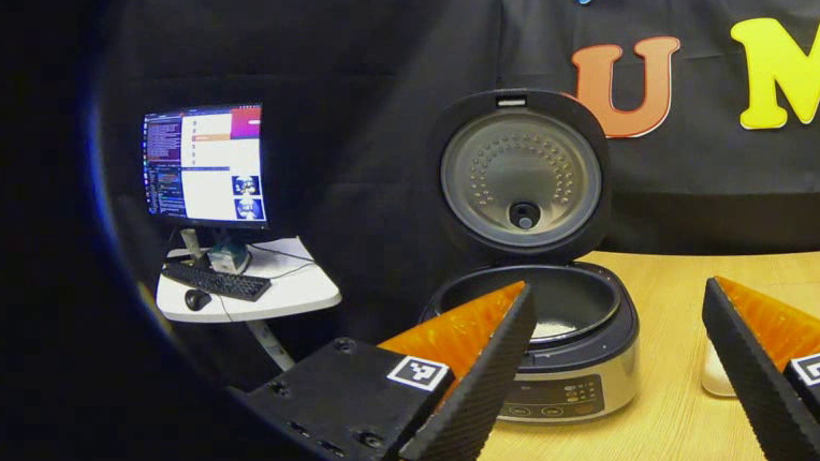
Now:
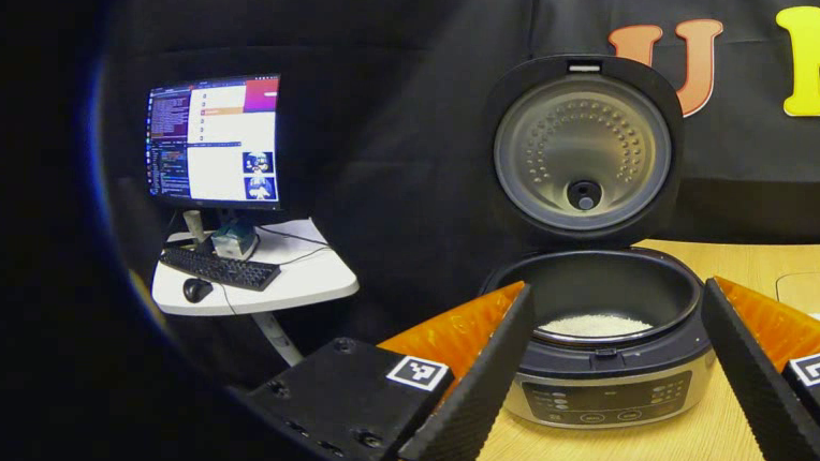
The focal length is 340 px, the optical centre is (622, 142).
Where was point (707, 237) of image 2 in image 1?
[671, 249]
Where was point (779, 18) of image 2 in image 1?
[734, 32]
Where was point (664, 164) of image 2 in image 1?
[596, 187]
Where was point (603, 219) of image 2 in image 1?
[544, 236]
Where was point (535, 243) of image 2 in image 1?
[484, 259]
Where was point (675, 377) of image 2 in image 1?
[583, 379]
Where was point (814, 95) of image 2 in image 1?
[770, 107]
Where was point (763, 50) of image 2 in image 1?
[719, 65]
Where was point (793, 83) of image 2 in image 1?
[749, 96]
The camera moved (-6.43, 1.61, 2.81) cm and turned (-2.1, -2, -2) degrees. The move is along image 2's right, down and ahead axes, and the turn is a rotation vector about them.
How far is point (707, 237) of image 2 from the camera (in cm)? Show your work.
In image 1: (671, 249)
Lens distortion: too large to triangulate
Estimated depth ≈ 78.5 cm
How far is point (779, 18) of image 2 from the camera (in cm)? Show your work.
In image 1: (734, 32)
Lens distortion: too large to triangulate
Estimated depth ≈ 66.6 cm
